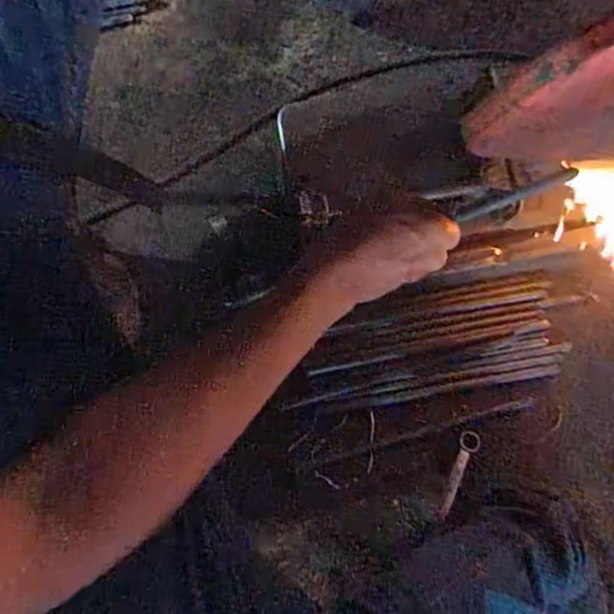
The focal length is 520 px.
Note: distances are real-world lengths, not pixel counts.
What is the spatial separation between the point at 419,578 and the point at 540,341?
1.070ft

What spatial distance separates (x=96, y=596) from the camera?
45.3cm

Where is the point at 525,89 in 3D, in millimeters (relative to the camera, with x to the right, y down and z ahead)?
(117, -116, 276)

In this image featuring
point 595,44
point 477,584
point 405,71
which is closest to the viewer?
point 595,44

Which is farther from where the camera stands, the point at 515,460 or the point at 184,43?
the point at 184,43

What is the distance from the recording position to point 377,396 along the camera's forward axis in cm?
65.0

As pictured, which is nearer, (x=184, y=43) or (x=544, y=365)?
(x=544, y=365)

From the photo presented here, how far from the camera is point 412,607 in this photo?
1.774 ft

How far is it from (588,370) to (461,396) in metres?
0.169

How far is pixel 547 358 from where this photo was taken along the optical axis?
0.668 metres

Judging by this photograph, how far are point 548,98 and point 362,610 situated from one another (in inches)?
19.10

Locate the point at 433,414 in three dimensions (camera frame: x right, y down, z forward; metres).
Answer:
(0.160, 0.136, 0.654)

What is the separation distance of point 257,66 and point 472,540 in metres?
0.681

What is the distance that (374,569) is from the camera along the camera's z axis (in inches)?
21.93

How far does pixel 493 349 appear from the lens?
66.5cm

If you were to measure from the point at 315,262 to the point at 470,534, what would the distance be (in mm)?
373

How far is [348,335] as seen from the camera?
659mm

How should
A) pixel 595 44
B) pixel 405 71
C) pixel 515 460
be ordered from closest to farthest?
1. pixel 595 44
2. pixel 515 460
3. pixel 405 71

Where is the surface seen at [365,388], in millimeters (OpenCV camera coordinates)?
(73, 102, 649)

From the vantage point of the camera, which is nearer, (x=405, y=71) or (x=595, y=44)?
(x=595, y=44)

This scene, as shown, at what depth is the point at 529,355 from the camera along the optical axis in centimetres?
66.7

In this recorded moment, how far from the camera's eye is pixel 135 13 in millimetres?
736

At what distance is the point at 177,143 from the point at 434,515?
1.913 feet
